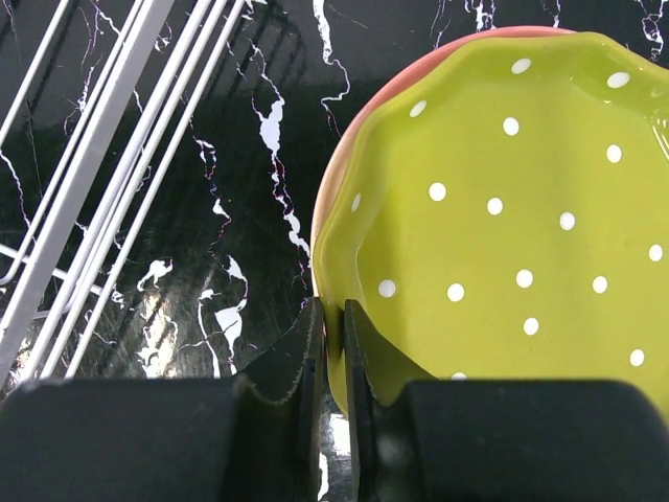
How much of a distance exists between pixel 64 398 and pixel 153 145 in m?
0.203

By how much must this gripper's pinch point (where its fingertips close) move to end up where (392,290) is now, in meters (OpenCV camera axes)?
(0.024, -0.005, 0.019)

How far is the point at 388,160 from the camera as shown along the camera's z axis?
164mm

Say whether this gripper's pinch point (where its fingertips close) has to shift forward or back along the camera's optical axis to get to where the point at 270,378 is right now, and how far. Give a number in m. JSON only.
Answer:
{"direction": "back", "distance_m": 0.072}

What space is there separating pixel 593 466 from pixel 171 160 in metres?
0.229

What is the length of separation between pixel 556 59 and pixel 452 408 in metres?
0.171

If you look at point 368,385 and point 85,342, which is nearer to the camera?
point 368,385

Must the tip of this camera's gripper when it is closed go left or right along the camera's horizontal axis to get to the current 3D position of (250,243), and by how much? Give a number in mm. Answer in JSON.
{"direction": "left", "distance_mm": 47}

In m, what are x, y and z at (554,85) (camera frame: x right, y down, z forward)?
(0.089, -0.070, 0.167)

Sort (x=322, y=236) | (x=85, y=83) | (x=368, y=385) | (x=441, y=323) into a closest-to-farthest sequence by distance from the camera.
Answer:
(x=368, y=385)
(x=322, y=236)
(x=441, y=323)
(x=85, y=83)

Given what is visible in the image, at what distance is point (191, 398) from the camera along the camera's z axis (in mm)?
33

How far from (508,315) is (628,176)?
0.262 feet

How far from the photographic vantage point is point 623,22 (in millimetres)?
234

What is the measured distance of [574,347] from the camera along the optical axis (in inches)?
6.89

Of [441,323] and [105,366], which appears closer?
[441,323]

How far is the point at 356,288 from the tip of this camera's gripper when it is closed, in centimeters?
1.6

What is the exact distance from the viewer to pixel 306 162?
0.736ft

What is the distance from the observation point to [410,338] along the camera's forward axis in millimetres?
168

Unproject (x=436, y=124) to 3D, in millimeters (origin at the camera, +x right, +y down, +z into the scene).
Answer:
(40, -53, 166)

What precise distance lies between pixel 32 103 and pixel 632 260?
0.303 metres

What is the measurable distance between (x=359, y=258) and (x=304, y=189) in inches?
2.97

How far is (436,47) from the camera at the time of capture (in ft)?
0.744

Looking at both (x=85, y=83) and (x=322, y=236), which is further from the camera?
(x=85, y=83)

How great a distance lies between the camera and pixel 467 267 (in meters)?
0.170

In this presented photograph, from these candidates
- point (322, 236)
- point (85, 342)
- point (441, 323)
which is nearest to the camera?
point (322, 236)

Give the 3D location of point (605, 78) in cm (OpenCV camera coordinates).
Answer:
(10.7, -7.1, 16.3)

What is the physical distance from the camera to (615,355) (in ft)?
0.580
